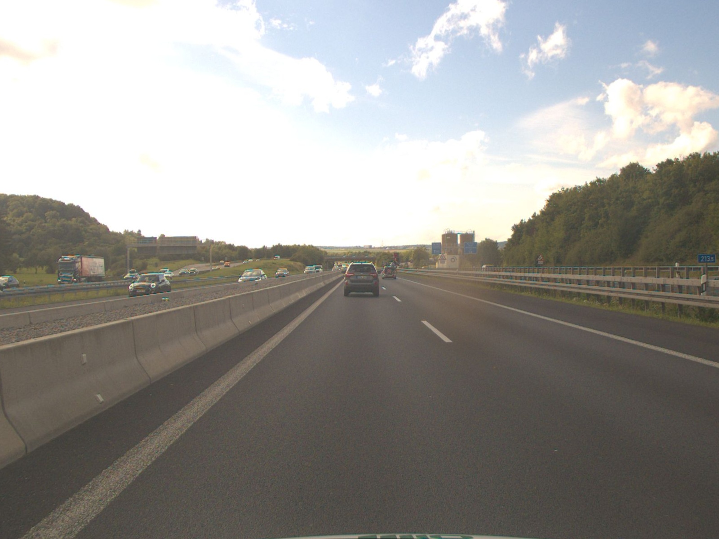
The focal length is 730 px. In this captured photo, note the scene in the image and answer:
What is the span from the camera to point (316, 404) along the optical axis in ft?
26.6

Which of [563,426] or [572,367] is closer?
[563,426]

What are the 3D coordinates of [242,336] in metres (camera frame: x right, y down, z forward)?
(-2.59, 1.41, 16.13)

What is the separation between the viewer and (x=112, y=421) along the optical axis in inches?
293

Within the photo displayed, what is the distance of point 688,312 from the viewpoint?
73.9 ft

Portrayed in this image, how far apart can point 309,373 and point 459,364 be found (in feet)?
7.90

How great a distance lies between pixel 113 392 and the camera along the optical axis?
317 inches

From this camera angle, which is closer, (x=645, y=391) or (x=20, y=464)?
(x=20, y=464)

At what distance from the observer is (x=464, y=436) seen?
6652 millimetres

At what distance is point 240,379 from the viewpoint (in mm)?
9981

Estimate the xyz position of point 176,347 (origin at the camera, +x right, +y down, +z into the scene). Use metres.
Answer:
(-2.81, 1.14, 11.25)

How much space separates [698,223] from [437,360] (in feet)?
216

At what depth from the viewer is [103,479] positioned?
211 inches

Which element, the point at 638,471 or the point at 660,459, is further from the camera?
the point at 660,459

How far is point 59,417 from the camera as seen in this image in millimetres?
6580

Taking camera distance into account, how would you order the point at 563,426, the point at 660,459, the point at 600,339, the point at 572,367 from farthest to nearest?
the point at 600,339
the point at 572,367
the point at 563,426
the point at 660,459

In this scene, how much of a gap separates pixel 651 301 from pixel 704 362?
47.2ft

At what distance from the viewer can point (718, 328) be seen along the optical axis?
17834 millimetres

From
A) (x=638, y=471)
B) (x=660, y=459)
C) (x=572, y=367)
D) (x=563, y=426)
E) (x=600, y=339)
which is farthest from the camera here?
(x=600, y=339)

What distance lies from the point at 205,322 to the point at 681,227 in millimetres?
67422

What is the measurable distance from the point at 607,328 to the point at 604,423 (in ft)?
37.9

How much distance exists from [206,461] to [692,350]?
10.6 m

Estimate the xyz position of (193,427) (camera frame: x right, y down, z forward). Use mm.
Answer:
(-1589, 1443, 6983)
